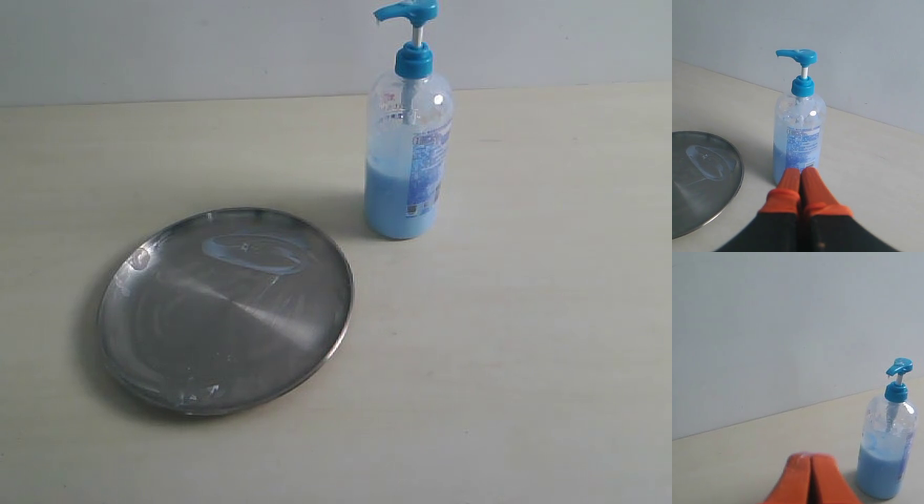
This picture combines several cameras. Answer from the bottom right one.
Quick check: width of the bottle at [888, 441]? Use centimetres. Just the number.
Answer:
8
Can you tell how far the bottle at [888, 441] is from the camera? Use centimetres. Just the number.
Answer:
55
